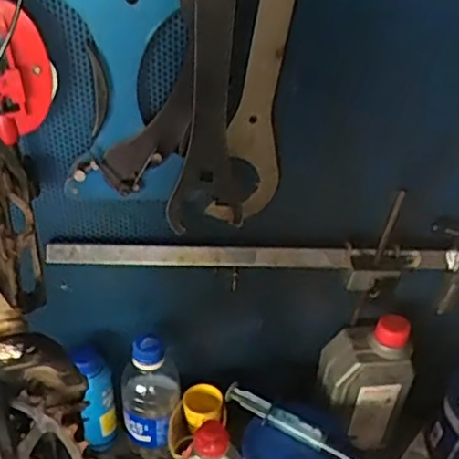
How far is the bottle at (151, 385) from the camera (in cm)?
65.8
